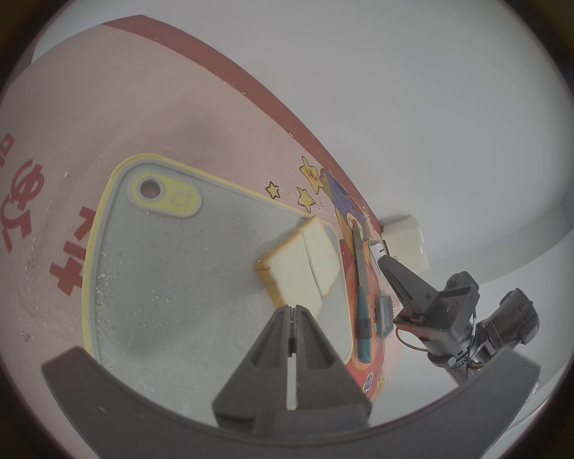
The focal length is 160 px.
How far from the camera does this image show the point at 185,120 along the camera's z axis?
0.094 metres

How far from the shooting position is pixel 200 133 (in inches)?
4.17

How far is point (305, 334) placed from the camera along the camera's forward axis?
0.065 metres
